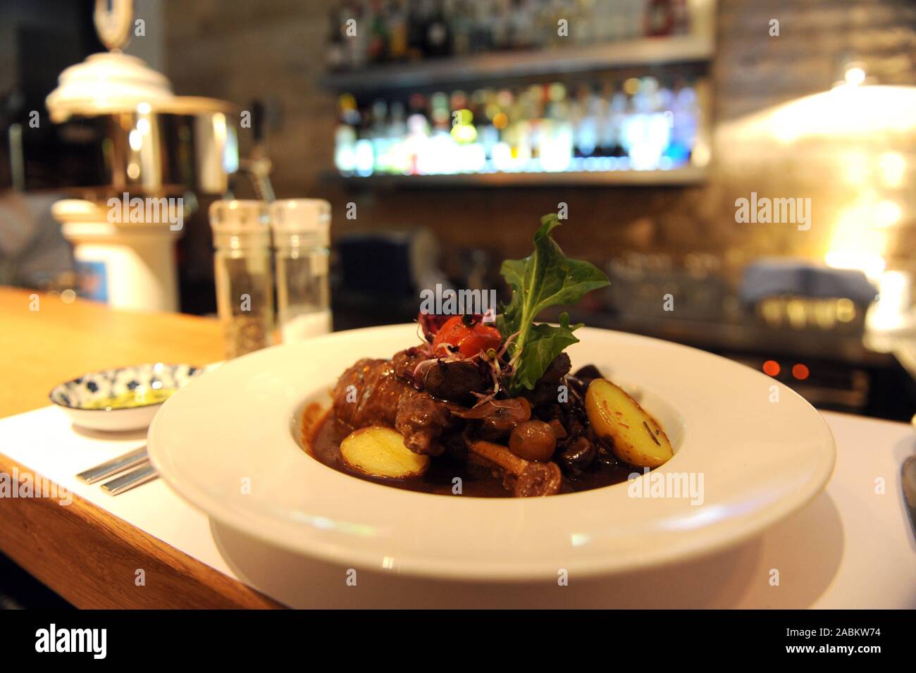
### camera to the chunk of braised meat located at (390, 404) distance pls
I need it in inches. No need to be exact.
18

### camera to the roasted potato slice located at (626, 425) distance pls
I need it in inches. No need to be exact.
17

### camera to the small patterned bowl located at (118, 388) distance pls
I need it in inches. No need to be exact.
21

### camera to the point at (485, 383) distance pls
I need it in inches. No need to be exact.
17

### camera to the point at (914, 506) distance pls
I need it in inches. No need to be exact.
16

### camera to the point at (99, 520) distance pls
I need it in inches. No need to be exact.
16

